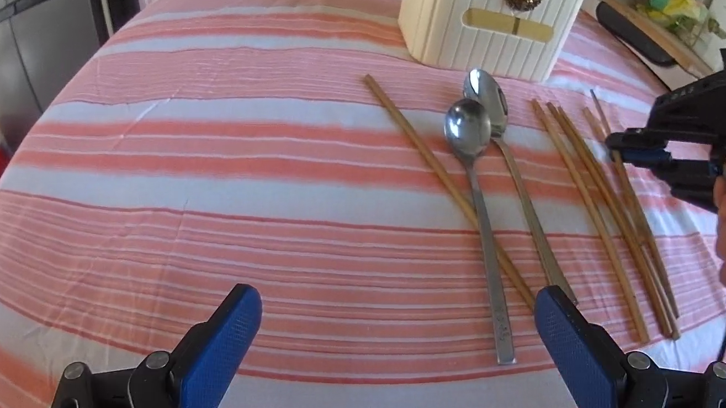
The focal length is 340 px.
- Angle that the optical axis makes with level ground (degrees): 53
